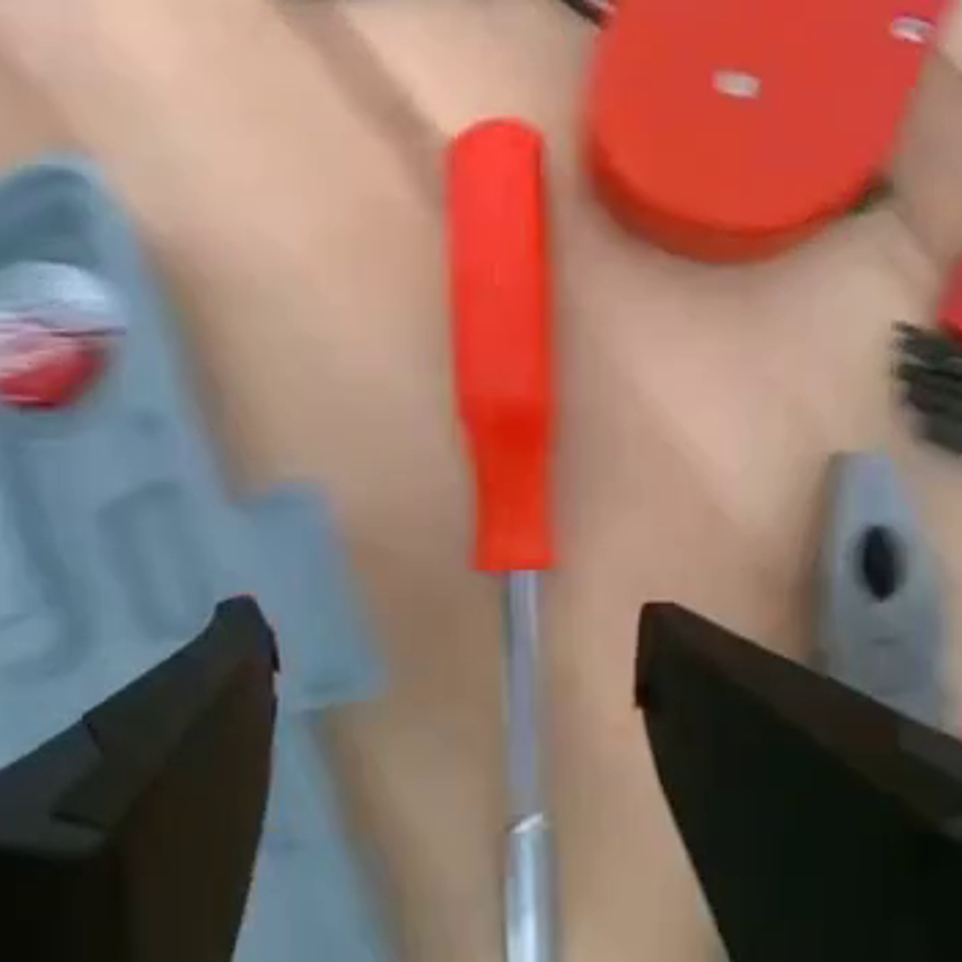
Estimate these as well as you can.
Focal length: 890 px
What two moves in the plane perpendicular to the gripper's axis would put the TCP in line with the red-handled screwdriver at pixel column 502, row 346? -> right 1 cm / up 2 cm
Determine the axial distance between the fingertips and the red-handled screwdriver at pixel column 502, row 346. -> 7 cm
